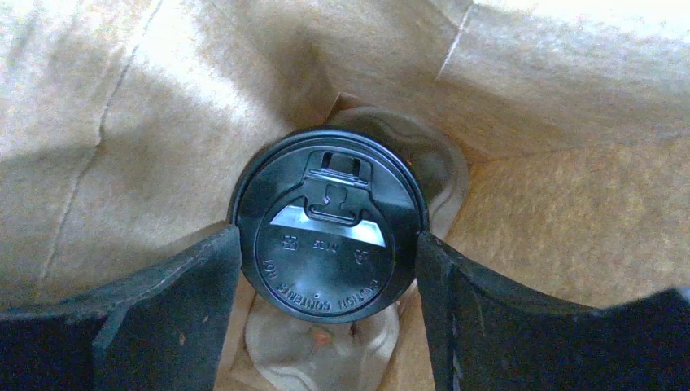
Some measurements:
Prompt: teleop here, will the black plastic lid fit between the pads at 13 cm open? Write 1 for yes and 0 for no.
Response: 1

